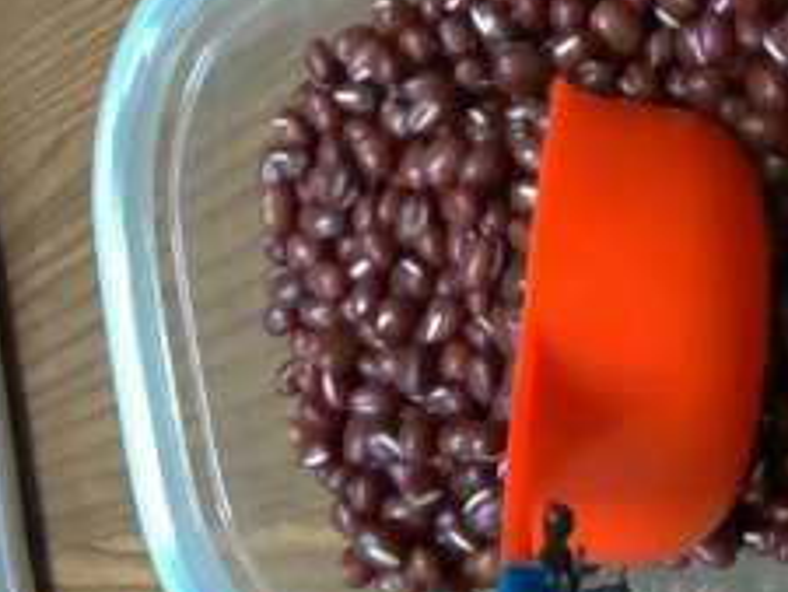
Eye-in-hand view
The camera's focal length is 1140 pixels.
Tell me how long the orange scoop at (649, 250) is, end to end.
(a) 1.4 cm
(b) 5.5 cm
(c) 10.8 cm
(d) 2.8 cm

b

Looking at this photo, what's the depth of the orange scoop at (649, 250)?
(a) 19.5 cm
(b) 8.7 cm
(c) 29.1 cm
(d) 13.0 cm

d

